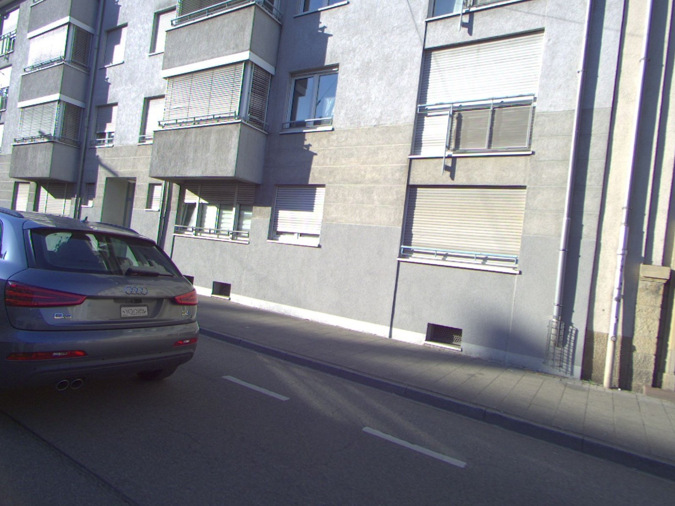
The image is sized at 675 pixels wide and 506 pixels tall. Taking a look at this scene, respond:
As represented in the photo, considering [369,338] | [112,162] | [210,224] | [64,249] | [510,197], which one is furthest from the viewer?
[112,162]

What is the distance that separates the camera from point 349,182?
9.16 meters

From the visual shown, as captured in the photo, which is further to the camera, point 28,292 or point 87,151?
point 87,151

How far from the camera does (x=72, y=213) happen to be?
1615 cm

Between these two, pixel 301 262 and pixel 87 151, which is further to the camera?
pixel 87 151

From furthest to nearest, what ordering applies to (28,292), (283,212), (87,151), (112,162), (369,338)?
1. (87,151)
2. (112,162)
3. (283,212)
4. (369,338)
5. (28,292)

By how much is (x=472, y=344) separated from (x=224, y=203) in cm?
754

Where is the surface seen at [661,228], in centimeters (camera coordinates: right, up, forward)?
(491, 35, 605)

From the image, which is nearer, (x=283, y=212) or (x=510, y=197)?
(x=510, y=197)

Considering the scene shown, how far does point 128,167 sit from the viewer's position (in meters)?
14.3

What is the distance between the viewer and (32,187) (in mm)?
18343

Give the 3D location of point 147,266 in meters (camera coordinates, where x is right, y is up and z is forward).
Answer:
(-1.72, -0.12, 3.88)

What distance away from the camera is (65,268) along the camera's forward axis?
10.2 ft

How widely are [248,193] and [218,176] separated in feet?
3.31

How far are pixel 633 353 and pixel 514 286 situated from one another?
6.48ft

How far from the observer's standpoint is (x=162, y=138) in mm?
11743

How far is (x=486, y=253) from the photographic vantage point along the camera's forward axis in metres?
7.47

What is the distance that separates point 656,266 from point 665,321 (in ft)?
2.60

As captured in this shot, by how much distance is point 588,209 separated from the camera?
21.4ft

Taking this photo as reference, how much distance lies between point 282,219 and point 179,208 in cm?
410

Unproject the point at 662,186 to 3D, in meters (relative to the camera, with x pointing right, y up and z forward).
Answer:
(4.94, 0.98, 6.09)

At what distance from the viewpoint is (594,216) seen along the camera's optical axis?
6.45 meters

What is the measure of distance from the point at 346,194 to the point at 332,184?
0.45m
